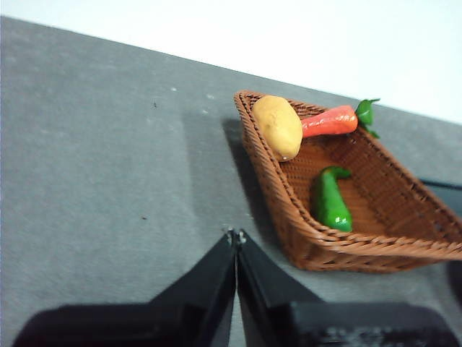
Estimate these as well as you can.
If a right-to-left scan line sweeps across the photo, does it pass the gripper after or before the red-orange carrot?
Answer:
After
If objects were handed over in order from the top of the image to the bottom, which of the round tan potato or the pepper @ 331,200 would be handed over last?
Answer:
The pepper
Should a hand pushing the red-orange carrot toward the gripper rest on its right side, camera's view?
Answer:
Yes
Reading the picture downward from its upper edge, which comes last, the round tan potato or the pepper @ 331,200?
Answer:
The pepper
